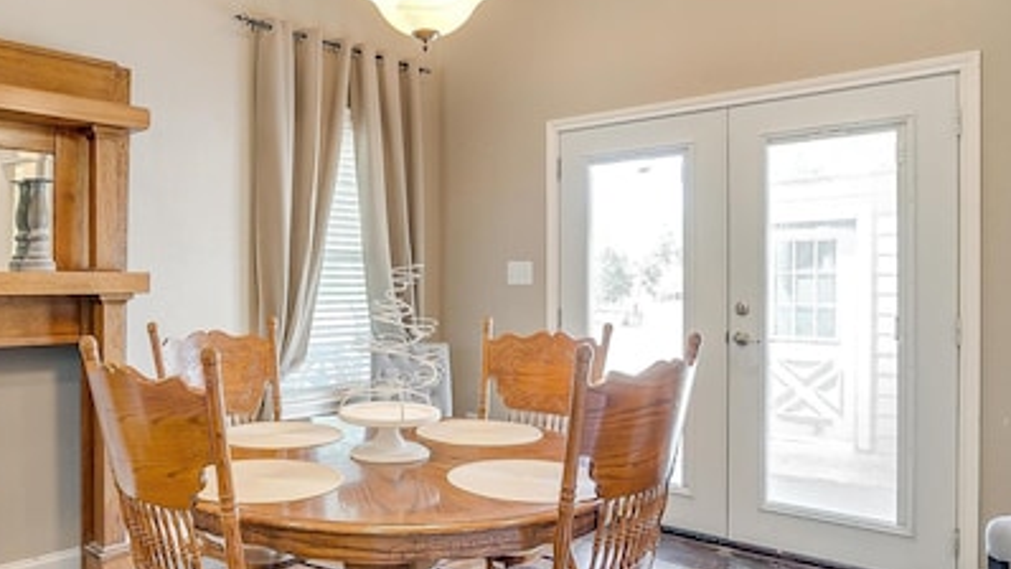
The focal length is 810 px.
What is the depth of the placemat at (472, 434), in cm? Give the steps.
Edge pixels: (417, 432), (543, 432)
Actual size ≈ 38.1 cm
Size in pixels = 543 − 417 = 126 px
Depth = focal length × actual size ÷ size in pixels = 810 × 38.1 ÷ 126 = 244.9 cm
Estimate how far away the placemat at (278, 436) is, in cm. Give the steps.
Edge pixels: (227, 436), (342, 436)
Actual size ≈ 33.9 cm
Size in pixels = 342 − 227 = 115 px
Depth = focal length × actual size ÷ size in pixels = 810 × 33.9 ÷ 115 = 238.8 cm
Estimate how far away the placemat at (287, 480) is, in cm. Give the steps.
Edge pixels: (232, 482), (342, 478)
Actual size ≈ 25.8 cm
Size in pixels = √((342 − 232)² + (482 − 478)²) = 110 px
Depth = focal length × actual size ÷ size in pixels = 810 × 25.8 ÷ 110 = 190.0 cm
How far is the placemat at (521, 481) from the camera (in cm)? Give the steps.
Edge pixels: (446, 477), (594, 485)
Actual size ≈ 34.7 cm
Size in pixels = √((594 − 446)² + (485 − 477)²) = 148 px
Depth = focal length × actual size ÷ size in pixels = 810 × 34.7 ÷ 148 = 189.9 cm
